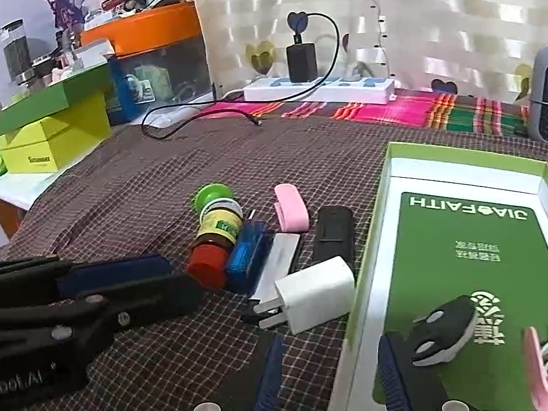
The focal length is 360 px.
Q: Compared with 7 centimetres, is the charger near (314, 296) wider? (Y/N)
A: N
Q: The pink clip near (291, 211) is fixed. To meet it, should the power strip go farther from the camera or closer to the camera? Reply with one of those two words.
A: closer
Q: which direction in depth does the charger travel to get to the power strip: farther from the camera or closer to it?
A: farther
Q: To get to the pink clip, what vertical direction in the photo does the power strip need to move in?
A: down
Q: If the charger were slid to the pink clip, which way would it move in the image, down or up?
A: up
